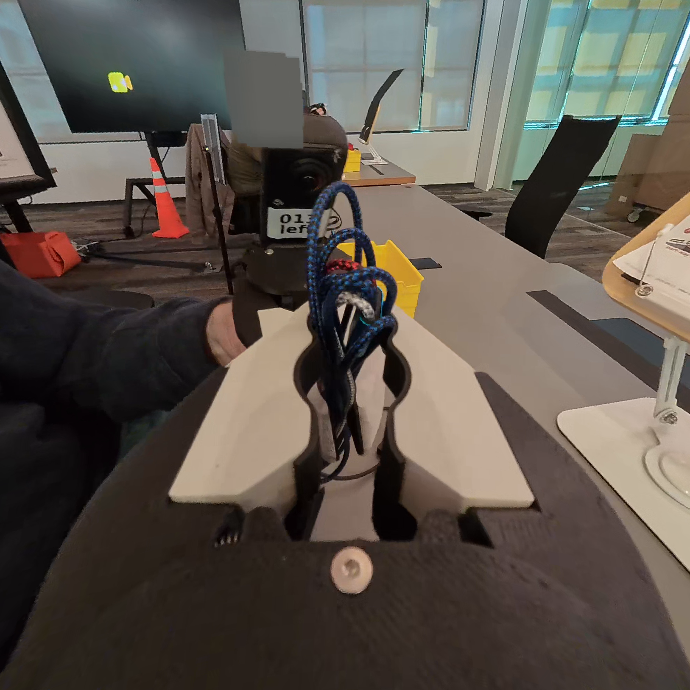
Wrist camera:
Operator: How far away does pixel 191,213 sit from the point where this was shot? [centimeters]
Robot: Estimated at 221.9 centimeters.
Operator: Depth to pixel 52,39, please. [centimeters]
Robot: It's roughly 274.7 centimeters from the lens.
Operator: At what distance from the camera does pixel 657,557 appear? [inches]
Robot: It's roughly 11.5 inches from the lens.
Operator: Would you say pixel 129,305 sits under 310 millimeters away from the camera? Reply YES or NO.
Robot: NO
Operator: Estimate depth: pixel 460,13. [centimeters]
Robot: Approximately 404.9 centimeters.
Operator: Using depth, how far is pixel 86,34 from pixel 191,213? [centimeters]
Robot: It comes to 208.0 centimeters.
